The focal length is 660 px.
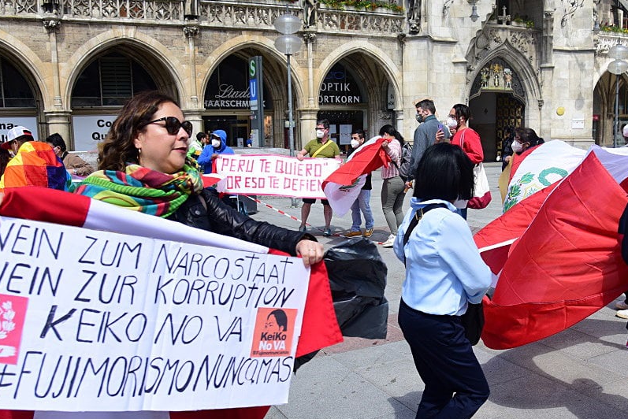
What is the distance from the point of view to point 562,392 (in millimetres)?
4738

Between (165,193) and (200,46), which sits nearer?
(165,193)

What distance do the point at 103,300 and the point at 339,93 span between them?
2891 centimetres

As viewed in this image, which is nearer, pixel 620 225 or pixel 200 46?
pixel 620 225

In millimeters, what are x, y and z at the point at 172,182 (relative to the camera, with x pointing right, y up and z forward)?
(-575, 109, 2745)

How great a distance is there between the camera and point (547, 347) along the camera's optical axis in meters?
5.74

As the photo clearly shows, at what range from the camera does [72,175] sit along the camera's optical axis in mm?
11254

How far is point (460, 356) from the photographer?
328 cm

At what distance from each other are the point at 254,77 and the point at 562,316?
52.3 feet

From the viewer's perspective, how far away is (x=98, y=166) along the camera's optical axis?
9.60ft

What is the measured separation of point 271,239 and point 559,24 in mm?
32152

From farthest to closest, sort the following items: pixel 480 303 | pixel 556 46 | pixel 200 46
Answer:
pixel 556 46
pixel 200 46
pixel 480 303

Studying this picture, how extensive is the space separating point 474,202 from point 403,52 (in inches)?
887

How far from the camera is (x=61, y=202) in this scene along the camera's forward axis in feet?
8.02

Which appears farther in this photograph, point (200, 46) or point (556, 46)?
point (556, 46)

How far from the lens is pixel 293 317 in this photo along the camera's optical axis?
9.58ft

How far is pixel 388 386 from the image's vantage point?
196 inches

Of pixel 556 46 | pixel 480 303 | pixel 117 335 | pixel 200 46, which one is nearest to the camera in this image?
pixel 117 335

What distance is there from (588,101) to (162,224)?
33.0 metres

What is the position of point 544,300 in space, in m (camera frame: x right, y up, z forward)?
(1.45, -0.57, 4.07)

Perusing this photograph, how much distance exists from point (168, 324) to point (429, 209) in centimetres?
145

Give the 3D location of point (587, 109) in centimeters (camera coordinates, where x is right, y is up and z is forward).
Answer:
(1344, 494, 3195)

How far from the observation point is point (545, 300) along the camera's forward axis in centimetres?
407
